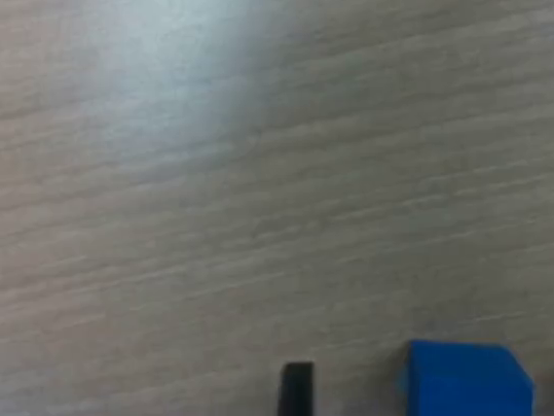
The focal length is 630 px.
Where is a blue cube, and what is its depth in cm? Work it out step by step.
Pixel: (455, 379)
Edge pixels: (409, 377), (528, 377)
Apparent span = 528 - 409 = 119 px
True span ≈ 2.7 cm
Distance = focal length × true span / apparent span = 630 × 2.7 / 119 = 14.3 cm
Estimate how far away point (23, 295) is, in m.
0.17
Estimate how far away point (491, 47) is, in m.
0.17
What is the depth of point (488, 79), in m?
0.17
